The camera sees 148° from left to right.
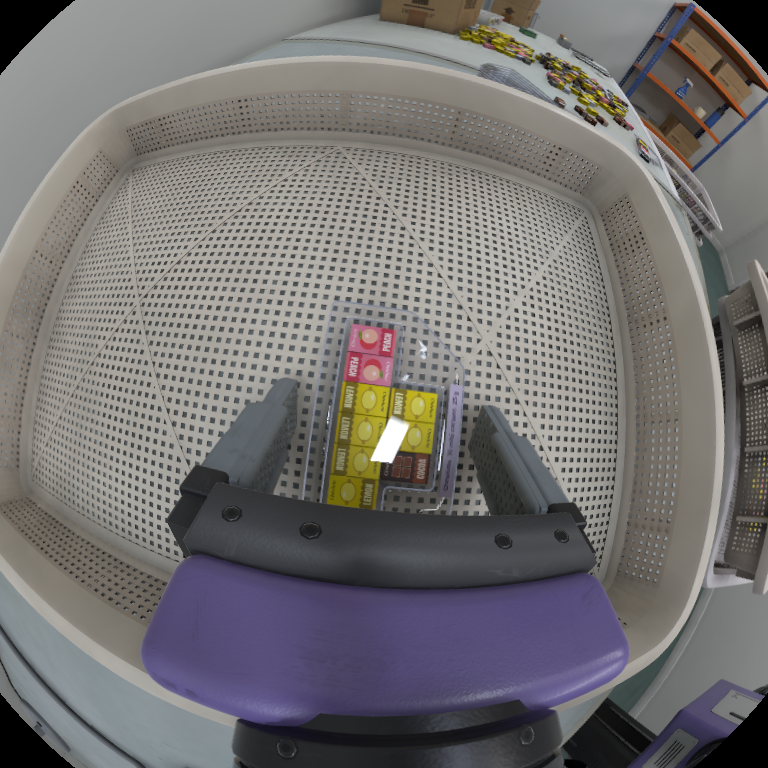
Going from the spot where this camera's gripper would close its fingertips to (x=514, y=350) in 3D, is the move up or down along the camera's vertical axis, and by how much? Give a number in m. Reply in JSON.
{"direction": "up", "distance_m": 0.039}

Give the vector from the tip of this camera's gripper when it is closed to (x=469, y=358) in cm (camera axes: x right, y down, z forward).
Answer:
(5.1, -3.2, 2.7)

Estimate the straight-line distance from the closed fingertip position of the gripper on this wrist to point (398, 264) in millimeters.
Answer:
103

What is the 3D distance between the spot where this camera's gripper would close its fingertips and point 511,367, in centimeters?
9.1

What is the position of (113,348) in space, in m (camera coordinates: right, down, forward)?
(-0.204, -0.027, 0.158)

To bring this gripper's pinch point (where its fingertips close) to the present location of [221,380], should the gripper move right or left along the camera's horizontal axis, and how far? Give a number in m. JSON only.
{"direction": "left", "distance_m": 0.101}

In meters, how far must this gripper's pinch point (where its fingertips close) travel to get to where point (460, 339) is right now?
0.07

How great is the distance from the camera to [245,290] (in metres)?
0.17

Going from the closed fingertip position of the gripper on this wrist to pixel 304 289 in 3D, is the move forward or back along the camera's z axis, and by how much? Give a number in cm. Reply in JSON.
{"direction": "forward", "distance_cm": 2.6}

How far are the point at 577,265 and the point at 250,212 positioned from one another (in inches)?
10.82

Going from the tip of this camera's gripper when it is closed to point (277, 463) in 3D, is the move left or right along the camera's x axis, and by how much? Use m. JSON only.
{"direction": "left", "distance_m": 0.047}

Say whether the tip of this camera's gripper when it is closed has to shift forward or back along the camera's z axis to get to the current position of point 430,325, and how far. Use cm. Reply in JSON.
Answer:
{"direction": "forward", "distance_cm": 2.9}

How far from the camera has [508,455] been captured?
11.0cm

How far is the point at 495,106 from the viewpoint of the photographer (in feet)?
0.52

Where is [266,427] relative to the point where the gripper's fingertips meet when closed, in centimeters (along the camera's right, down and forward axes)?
(-4.5, -0.1, -5.0)

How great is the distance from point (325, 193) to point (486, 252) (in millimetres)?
133

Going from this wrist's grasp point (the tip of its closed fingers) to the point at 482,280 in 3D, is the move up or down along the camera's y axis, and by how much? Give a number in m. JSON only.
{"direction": "up", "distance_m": 0.089}

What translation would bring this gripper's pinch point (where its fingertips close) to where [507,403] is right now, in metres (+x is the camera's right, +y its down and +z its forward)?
(0.076, -0.004, 0.025)

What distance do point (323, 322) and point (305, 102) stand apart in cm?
21.1

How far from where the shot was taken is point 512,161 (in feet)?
0.68
